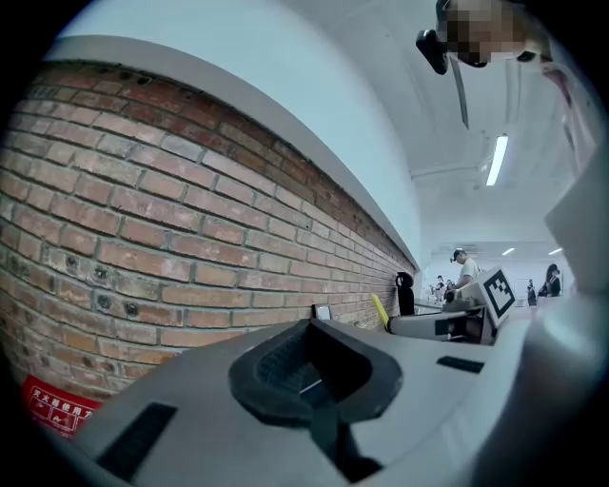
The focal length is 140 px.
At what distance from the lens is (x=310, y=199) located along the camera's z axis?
56.6 cm

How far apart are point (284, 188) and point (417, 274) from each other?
357.5cm

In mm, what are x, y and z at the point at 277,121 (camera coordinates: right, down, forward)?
(-86, -373, 349)

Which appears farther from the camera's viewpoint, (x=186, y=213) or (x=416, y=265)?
(x=416, y=265)

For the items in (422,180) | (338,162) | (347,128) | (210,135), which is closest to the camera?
(210,135)

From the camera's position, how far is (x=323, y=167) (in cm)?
53.9

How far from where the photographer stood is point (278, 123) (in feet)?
1.168

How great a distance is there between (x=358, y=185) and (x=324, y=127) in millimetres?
284

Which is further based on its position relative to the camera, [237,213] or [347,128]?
[347,128]

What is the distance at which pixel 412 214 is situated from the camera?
170.1 centimetres

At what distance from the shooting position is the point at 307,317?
543 mm

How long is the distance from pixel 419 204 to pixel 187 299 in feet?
12.610

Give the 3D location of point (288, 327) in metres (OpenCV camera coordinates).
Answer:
(-0.013, 0.062, 0.098)

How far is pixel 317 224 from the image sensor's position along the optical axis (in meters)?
0.591

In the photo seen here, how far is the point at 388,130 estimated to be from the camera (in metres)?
1.182

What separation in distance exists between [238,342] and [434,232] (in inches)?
157.52

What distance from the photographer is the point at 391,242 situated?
133.7cm

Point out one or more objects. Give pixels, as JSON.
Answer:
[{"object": "yellow knife", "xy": [380, 311]}]
